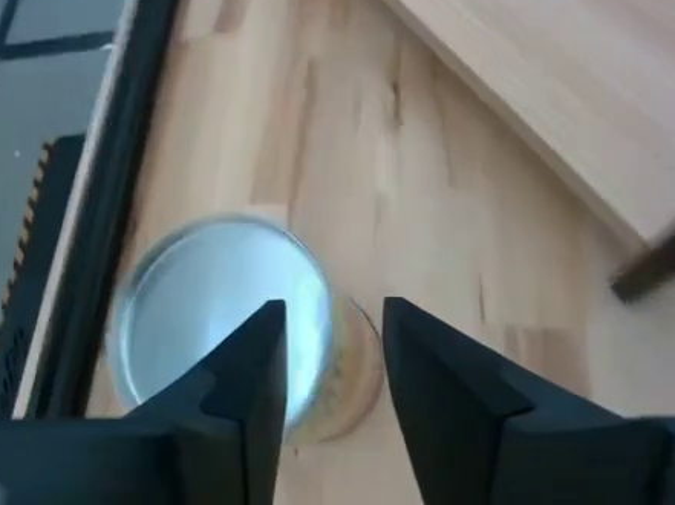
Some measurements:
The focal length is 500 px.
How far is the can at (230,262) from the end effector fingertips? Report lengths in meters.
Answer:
The gap is 0.046m.
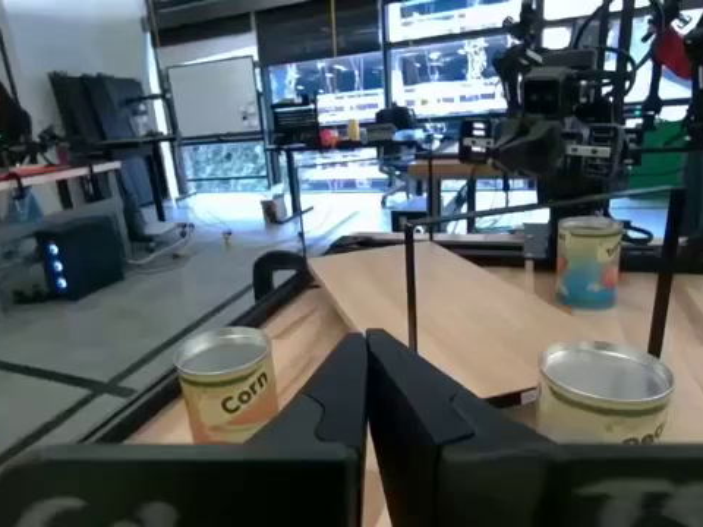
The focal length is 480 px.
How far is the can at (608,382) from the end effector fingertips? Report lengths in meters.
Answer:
The gap is 0.224m.
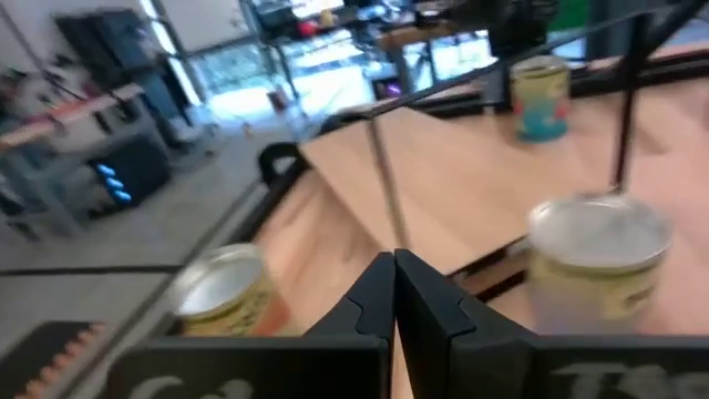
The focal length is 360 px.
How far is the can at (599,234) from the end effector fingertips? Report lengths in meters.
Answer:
The gap is 0.153m.
